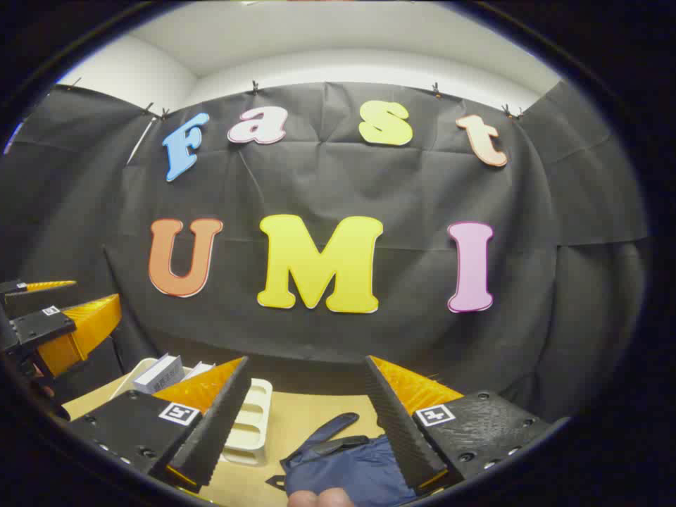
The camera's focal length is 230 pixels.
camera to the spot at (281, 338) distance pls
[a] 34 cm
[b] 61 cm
b
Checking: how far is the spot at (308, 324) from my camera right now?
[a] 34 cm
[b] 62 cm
b
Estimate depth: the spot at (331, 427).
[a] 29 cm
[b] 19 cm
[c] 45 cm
c
